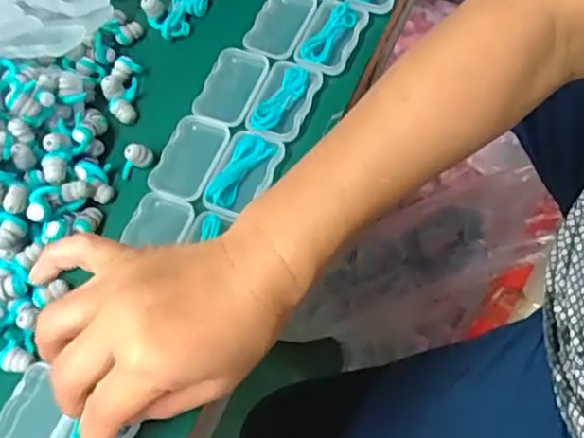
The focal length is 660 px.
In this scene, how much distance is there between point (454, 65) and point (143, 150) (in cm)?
21.5

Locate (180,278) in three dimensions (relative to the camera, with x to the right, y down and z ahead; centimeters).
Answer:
(-5.1, 2.7, 32.5)

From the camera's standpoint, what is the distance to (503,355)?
49.9 centimetres

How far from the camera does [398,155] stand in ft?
1.056

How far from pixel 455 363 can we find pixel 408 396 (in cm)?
4.5

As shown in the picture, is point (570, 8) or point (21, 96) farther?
point (21, 96)

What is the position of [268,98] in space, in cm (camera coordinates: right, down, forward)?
(-1.5, -7.9, 43.0)

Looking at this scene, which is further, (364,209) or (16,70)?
(16,70)

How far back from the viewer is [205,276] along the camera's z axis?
32.3 centimetres

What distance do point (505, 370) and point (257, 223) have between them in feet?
0.845

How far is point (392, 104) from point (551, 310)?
0.214 metres

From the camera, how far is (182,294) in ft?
1.041

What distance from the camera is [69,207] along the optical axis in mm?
427

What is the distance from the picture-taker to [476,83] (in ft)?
1.030

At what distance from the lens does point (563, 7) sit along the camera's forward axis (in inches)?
11.68

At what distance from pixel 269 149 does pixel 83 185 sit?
0.115m

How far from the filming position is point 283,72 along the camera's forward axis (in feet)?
1.438

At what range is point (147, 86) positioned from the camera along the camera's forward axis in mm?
473

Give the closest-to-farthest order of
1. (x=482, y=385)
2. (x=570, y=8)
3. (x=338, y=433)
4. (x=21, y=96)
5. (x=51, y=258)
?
(x=570, y=8) < (x=51, y=258) < (x=21, y=96) < (x=482, y=385) < (x=338, y=433)

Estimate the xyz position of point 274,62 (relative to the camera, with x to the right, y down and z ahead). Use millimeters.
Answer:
(-12, -106, 443)

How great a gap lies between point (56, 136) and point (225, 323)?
189 mm

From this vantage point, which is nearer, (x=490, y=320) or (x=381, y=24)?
(x=381, y=24)

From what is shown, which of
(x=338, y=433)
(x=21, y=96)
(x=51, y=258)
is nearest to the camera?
(x=51, y=258)
